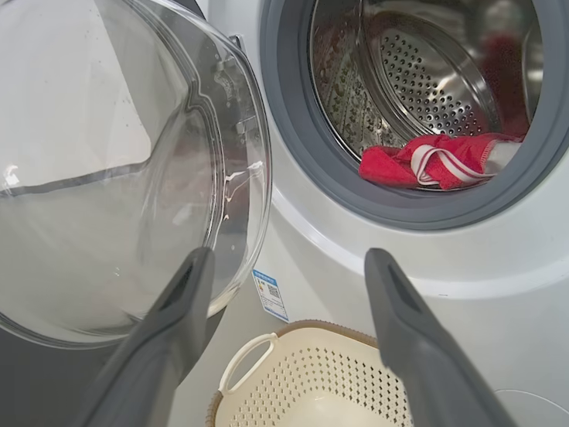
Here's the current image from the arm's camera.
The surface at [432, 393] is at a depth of 0.07 m.
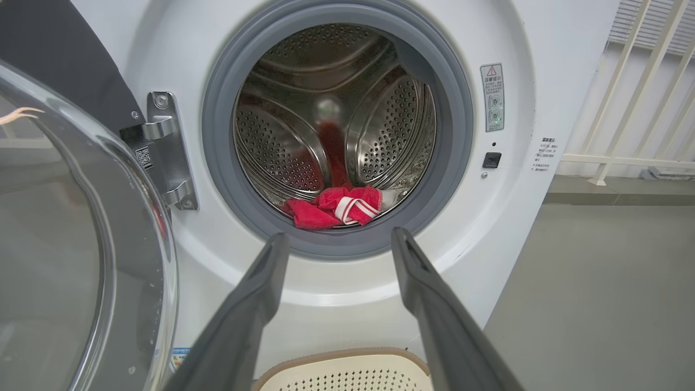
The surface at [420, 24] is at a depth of 0.26 m.
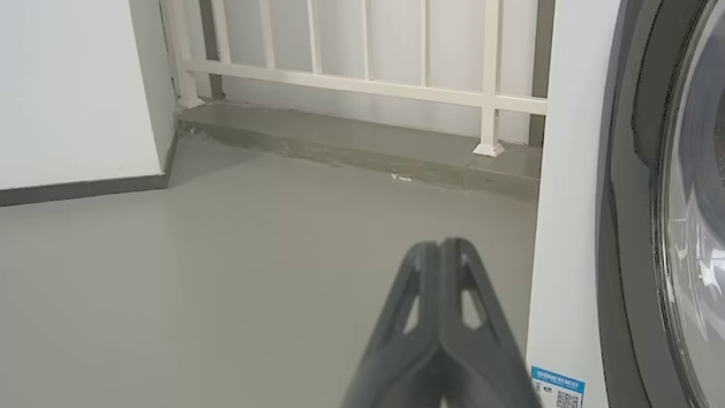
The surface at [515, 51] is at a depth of 1.17 m.
